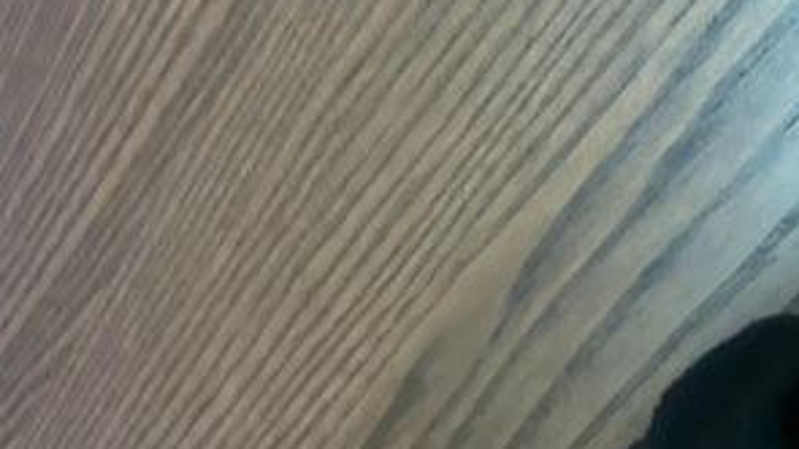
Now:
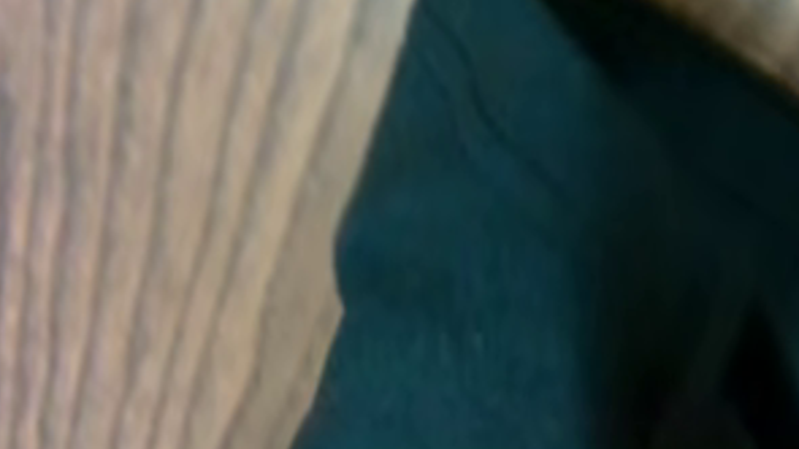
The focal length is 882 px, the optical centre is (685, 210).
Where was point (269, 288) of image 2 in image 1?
out of view
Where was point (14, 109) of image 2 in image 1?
[423, 391]
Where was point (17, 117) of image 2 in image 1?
[421, 398]
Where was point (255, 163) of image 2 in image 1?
out of view
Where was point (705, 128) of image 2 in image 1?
out of view
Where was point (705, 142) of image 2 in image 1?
out of view
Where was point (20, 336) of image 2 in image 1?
out of view
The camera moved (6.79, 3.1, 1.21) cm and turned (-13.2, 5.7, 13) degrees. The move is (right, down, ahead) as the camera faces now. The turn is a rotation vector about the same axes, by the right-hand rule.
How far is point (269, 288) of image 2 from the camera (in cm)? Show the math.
In image 1: out of view, so can't triangulate
Depth by eye: about 18.6 cm
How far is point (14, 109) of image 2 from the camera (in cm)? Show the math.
In image 1: (423, 391)
Lens distortion: too large to triangulate
Depth by eye: about 18.1 cm
